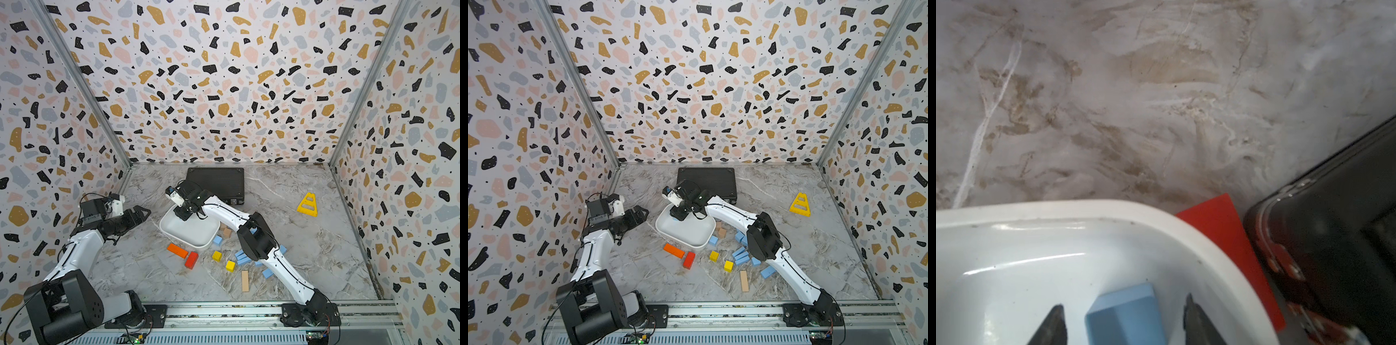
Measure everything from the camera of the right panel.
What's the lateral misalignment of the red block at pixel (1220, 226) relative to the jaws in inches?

1.7 to the right

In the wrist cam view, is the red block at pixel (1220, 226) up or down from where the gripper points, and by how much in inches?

0.2 up

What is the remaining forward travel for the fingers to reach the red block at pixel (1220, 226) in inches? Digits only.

1.7

